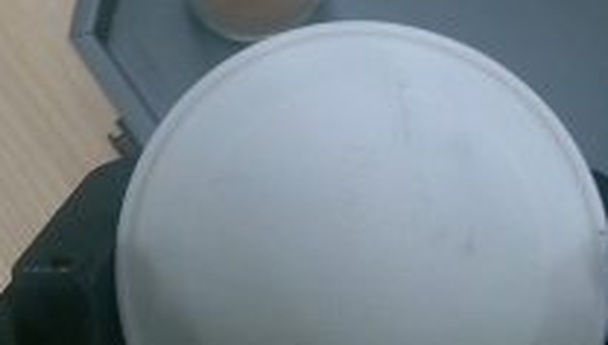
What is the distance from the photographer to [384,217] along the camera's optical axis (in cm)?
7.9

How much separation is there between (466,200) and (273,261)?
25 millimetres

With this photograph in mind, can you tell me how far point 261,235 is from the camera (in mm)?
78

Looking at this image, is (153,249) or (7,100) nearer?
(153,249)

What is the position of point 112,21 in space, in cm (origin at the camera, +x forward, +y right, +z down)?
(25.3, -7.7, -6.1)

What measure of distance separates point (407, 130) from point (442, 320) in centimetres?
2.3

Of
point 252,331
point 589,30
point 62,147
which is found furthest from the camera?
point 62,147

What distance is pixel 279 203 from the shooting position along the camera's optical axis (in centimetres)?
7.8

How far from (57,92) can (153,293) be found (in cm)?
41.6

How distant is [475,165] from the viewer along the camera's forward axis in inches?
3.12

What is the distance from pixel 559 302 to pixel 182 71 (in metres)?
0.204

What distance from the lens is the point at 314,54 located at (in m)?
0.082

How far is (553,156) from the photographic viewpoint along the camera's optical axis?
0.081m

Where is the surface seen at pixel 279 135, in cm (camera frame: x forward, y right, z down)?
(8.0, -0.3, -0.5)

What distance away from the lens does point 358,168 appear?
0.260 feet

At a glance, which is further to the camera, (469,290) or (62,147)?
(62,147)

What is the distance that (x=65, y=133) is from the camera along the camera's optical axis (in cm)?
45.0

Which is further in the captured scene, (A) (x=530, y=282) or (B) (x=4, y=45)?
(B) (x=4, y=45)

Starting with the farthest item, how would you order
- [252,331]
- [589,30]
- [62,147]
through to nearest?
[62,147]
[589,30]
[252,331]

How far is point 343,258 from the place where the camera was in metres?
0.078

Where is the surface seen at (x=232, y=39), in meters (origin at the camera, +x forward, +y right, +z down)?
(0.260, -0.030, -0.055)

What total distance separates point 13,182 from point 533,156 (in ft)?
1.429
